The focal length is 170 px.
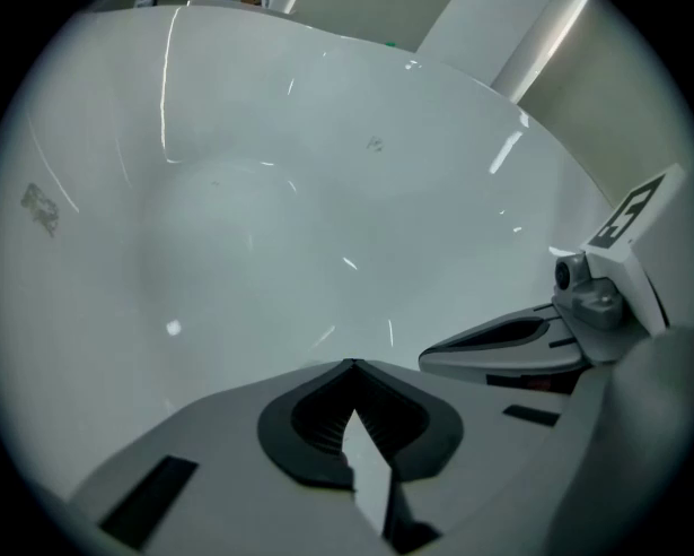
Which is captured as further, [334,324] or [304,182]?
[304,182]

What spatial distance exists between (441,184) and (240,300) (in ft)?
1.231

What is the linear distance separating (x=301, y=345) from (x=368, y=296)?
0.497 ft

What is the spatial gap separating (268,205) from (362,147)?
0.250 meters

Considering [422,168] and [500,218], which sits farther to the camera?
[422,168]

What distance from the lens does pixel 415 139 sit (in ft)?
0.786

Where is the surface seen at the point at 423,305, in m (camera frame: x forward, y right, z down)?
(0.286, 0.137, 0.050)

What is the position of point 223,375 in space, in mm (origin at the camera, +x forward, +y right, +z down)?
(188, -171, 135)

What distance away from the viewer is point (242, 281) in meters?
0.263

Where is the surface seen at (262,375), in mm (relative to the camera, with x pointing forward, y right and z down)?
(209, -121, 139)

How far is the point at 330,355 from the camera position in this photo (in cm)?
25.9

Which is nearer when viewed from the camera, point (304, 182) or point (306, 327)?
point (306, 327)

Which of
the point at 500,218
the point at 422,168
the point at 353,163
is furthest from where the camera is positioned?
the point at 353,163

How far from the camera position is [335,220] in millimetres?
369

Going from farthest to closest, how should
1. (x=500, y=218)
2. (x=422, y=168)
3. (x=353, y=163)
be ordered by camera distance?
(x=353, y=163) → (x=422, y=168) → (x=500, y=218)

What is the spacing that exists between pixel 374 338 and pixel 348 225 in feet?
0.779

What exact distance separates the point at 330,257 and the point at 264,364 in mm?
225

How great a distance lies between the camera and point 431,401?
5.7cm

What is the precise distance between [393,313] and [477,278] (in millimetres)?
160

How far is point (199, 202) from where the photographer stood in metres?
0.299

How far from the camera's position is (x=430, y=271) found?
11.06 inches

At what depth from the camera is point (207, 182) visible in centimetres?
33.4

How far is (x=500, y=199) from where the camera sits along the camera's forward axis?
0.582 ft
